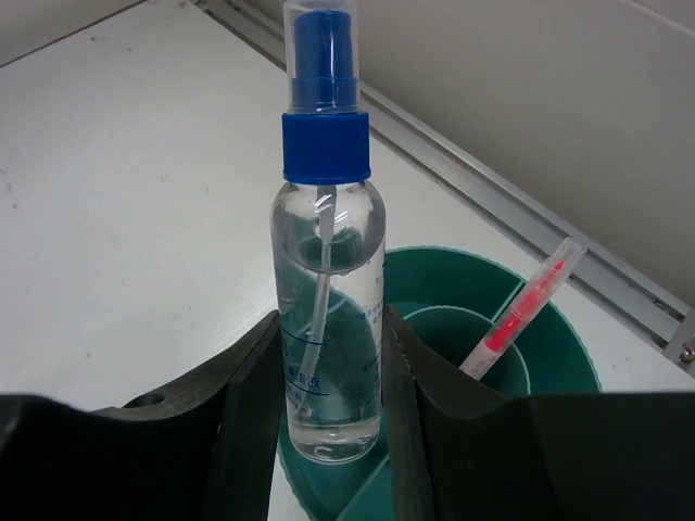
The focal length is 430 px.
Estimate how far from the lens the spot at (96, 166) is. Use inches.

About 14.3 inches.

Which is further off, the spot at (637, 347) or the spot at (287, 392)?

The spot at (637, 347) is further away.

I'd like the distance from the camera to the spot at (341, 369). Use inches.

5.1 inches, roughly.

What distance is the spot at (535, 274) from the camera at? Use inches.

The camera is 6.0 inches from the spot at (535, 274).

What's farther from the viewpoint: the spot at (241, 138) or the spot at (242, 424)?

The spot at (241, 138), I'd say.

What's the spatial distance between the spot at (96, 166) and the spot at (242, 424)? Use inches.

That's roughly 14.2 inches.

